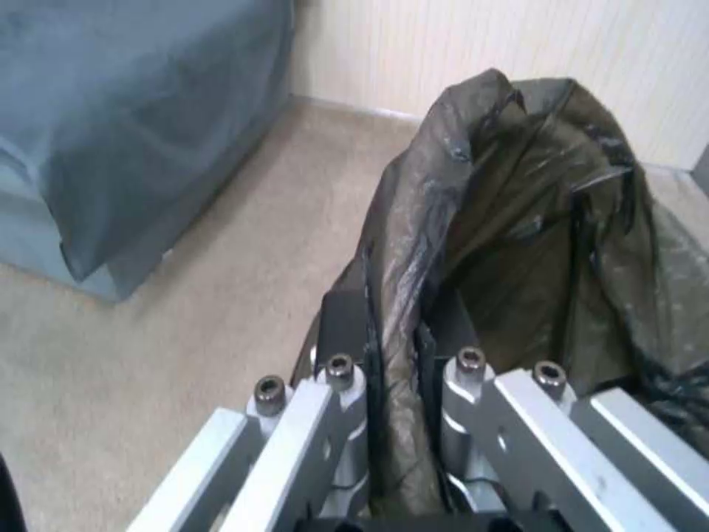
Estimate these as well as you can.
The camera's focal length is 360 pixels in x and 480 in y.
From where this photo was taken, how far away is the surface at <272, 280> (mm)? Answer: Around 751 millimeters
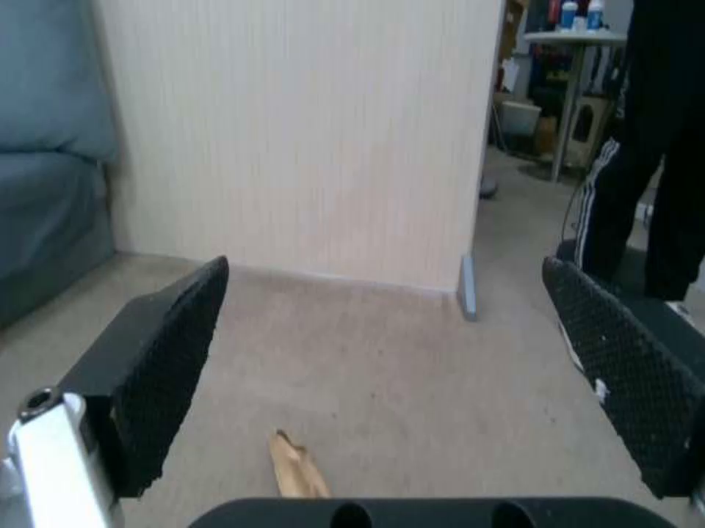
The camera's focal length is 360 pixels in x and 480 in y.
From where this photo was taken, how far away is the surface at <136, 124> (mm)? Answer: Around 1200 millimeters
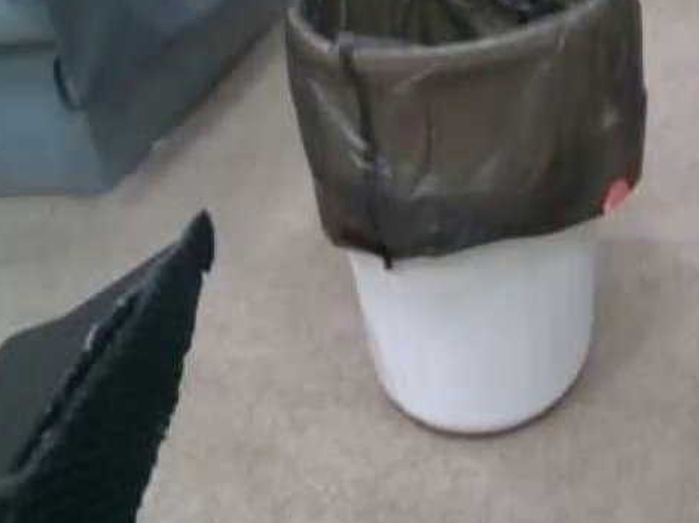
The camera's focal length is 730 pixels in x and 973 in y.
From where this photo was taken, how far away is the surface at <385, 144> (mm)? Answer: Around 497 millimeters
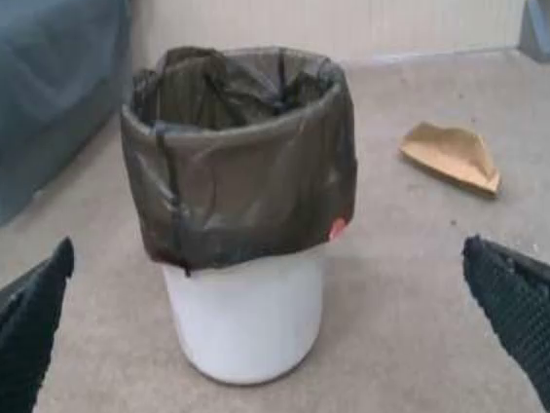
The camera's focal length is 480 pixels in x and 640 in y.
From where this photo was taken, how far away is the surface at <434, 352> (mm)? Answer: Around 630 millimeters
